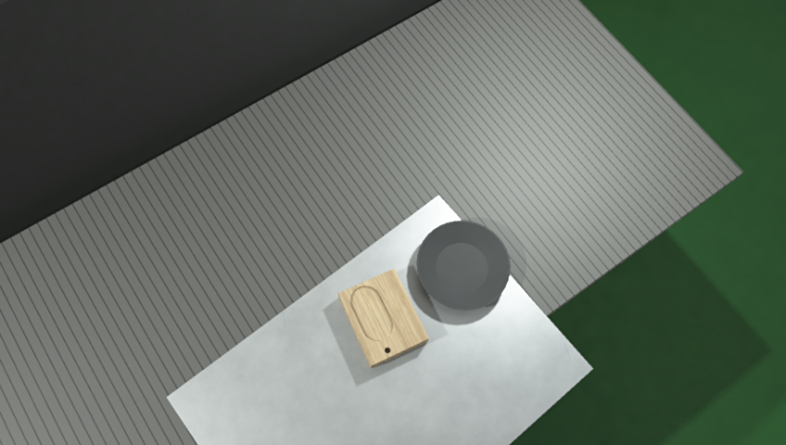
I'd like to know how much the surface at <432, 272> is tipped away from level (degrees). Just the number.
28
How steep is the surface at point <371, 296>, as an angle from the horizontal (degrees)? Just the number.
0
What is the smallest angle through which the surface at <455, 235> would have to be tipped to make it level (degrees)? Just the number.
31
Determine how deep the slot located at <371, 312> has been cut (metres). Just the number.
0.004
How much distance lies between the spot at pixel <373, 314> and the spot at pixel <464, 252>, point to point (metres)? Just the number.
0.194
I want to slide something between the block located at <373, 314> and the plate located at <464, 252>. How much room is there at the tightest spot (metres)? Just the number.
0.030
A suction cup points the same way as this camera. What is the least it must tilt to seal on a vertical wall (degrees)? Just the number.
69
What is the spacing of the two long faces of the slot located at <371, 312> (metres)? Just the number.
0.051
